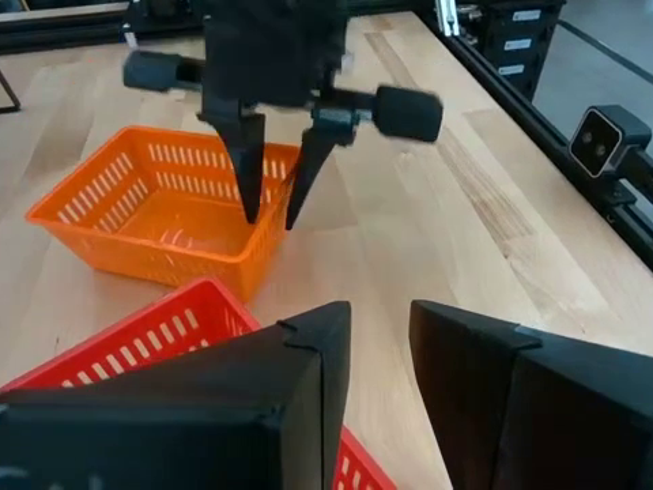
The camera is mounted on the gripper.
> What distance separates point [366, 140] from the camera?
The camera is 0.44 m from point [366, 140].
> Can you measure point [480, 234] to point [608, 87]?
2.51 m or so.
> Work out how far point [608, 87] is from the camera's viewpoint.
2.27 m, roughly.
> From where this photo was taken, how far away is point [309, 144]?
The camera is 0.28 m from point [309, 144].
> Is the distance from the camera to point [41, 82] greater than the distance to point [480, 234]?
yes
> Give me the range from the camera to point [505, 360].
About 0.06 m from the camera.
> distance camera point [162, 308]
0.23 m.
